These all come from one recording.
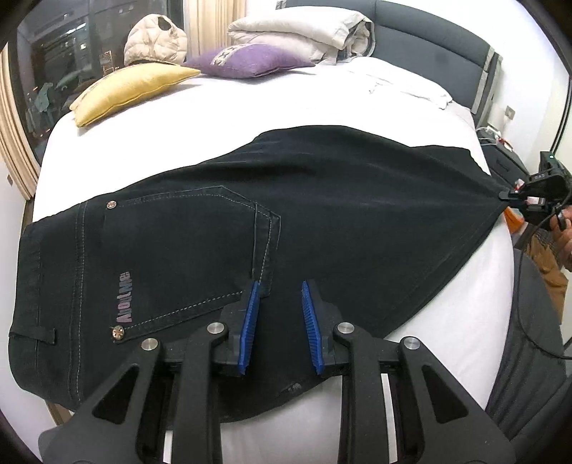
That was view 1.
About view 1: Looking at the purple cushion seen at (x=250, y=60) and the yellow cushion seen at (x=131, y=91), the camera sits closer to the yellow cushion.
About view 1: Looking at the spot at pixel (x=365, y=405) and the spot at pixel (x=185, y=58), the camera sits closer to the spot at pixel (x=365, y=405).
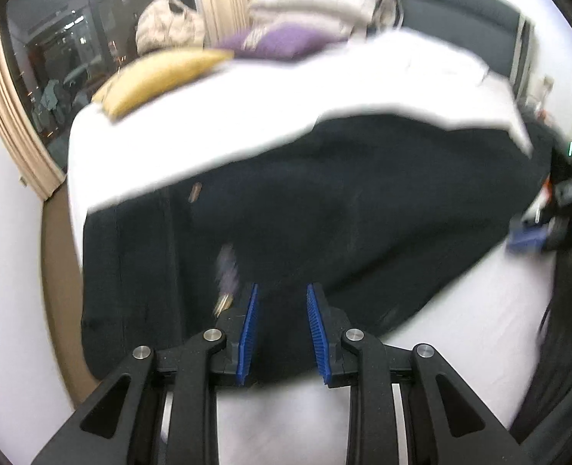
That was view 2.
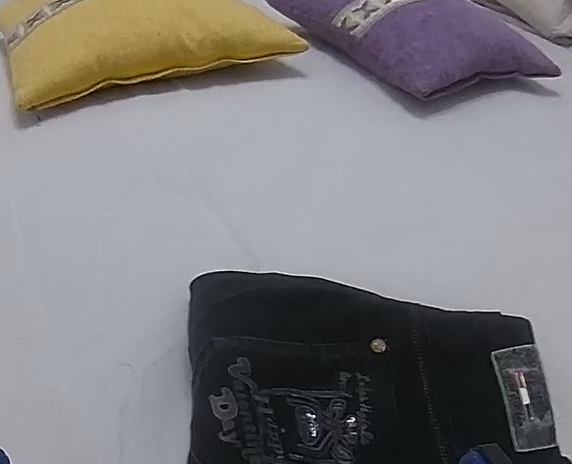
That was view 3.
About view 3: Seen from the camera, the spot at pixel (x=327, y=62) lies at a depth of 91.5 centimetres.
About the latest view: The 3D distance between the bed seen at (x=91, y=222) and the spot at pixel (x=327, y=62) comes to 55.1 centimetres.
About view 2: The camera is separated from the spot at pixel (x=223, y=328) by 8.0 centimetres.
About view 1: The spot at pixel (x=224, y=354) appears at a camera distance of 6.6 centimetres.
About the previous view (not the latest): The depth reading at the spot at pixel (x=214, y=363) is 6.4 centimetres.
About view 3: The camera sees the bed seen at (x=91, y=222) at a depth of 52.9 centimetres.
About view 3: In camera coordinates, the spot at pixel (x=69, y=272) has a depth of 47.3 centimetres.
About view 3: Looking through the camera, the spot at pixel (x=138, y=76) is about 77.1 centimetres away.
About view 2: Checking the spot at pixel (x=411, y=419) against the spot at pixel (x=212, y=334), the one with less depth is the spot at pixel (x=411, y=419).
